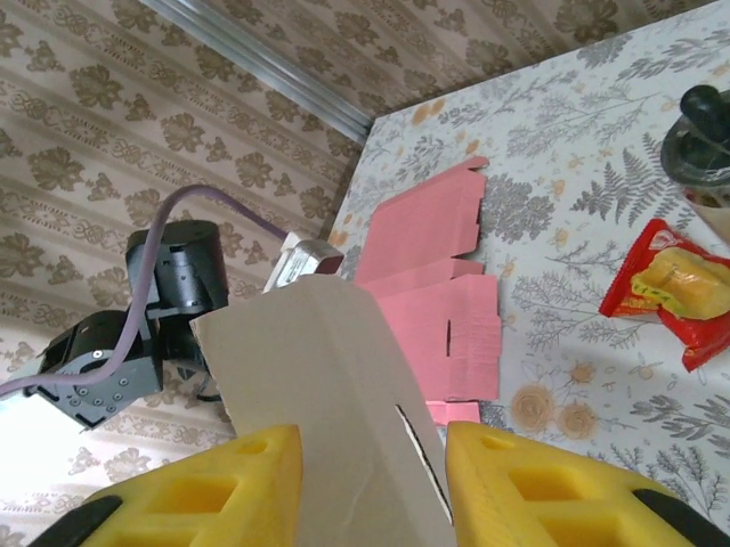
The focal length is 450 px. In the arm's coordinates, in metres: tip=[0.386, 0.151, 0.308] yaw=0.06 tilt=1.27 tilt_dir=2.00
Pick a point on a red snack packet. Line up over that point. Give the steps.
Red snack packet: pixel (674, 291)
Going straight down, the gripper lands: right of the picture
Offset right in the picture ≈ 0.023 m (as if seen from straight overhead; perspective puts the point's pixel left of the landing spot)
Offset up in the picture ≈ 0.142 m
Picture right, in the arm's axes = (cos(yaw), sin(yaw)) = (cos(0.06), sin(0.06)) = (0.998, 0.060)
Picture up, in the arm's axes = (-sin(yaw), cos(yaw)) = (-0.060, 0.998)
Move = offset right × picture right + offset up × picture up = 0.023 × (0.998, 0.060) + 0.142 × (-0.060, 0.998) = (0.014, 0.143) m
Goal = tip + move = (0.386, 0.151) + (0.014, 0.143) = (0.400, 0.294) m
Distance to move = √(0.014² + 0.143²) = 0.144 m
Lined up before the move (within 0.02 m)? 0.144 ≥ 0.02, so no
